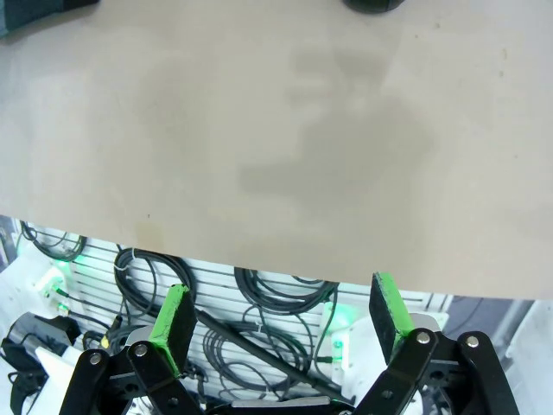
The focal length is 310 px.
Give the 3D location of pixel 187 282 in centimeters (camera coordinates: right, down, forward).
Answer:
(-16.8, 12.4, 57.1)

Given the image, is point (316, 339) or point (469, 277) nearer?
point (469, 277)

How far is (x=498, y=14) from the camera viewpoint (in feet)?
0.673

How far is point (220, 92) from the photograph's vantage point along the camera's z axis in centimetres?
29.1

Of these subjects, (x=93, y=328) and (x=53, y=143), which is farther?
(x=93, y=328)

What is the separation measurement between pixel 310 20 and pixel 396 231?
0.757 ft

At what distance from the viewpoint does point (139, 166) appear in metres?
0.339

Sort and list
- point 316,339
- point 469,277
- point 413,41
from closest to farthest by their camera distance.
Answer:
1. point 413,41
2. point 469,277
3. point 316,339

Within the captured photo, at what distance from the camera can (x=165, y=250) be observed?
38.2cm

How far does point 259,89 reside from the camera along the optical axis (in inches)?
11.21

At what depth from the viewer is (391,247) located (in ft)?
1.079

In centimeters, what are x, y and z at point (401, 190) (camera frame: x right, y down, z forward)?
(12.7, -2.7, 30.2)

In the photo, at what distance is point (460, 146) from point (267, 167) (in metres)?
0.199

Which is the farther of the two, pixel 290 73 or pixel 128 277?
pixel 128 277

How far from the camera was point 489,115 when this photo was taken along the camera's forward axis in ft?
0.826

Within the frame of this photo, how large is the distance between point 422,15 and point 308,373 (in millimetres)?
664

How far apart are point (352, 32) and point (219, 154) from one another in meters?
0.181

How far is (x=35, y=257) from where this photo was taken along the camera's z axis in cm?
60.6

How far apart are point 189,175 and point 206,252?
0.095 metres

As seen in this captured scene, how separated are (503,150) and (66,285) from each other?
2.901 ft

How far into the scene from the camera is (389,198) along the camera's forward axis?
0.307 meters

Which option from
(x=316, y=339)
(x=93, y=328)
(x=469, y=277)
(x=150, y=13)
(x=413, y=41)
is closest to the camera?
(x=413, y=41)

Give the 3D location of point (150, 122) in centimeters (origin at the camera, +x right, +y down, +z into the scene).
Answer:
(-13.8, -10.4, 31.5)
